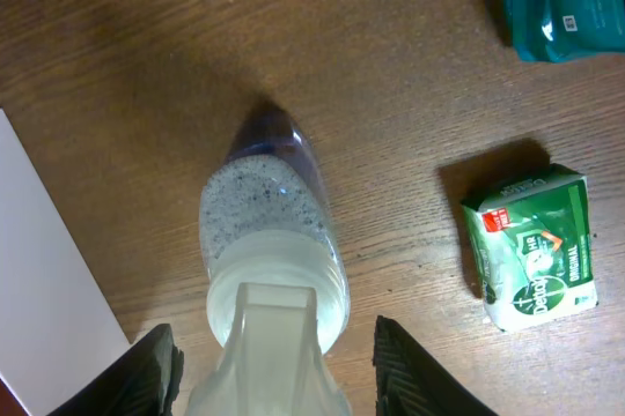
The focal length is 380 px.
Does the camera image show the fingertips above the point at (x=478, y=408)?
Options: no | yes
yes
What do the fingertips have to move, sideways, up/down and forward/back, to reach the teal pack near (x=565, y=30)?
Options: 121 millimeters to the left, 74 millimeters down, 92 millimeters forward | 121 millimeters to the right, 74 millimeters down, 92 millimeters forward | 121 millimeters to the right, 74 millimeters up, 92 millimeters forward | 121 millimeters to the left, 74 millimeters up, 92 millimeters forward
121 millimeters to the right, 74 millimeters up, 92 millimeters forward
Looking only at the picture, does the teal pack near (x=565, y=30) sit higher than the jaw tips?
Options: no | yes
yes
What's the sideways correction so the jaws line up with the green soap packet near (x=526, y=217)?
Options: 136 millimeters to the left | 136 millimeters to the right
136 millimeters to the right
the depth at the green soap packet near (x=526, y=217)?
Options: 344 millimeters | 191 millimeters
191 millimeters
